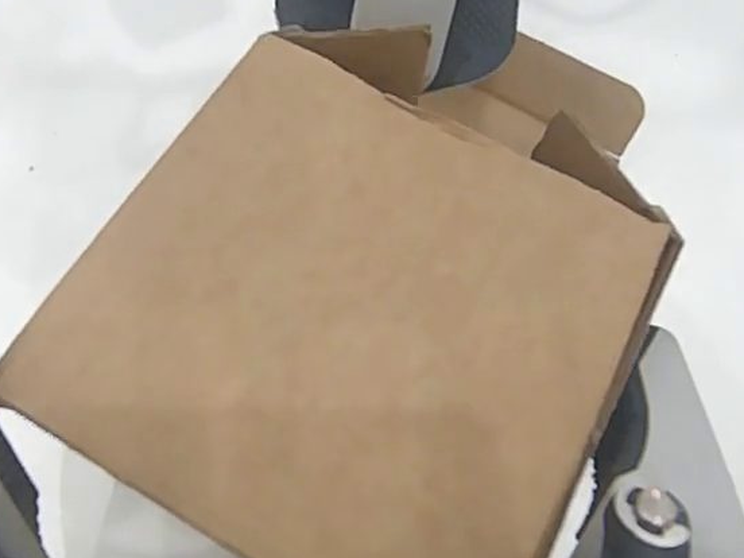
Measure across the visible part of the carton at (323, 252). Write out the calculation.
Physical size ≈ 8.4 cm
Edge pixels: (165, 152), (600, 427)
Size in the image = √((600 − 165)² + (427 − 152)²) = 515 px
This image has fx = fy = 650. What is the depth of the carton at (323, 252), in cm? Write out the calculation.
Depth = focal length × physical size / size in the image = 650 × 8.4 / 515 = 10.6 cm
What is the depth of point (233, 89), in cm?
11.8
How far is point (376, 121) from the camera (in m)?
0.12
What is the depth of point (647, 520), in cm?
8.0
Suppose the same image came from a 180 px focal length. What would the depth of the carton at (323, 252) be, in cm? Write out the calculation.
Depth = focal length × physical size / size in the image = 180 × 8.4 / 515 = 2.9 cm
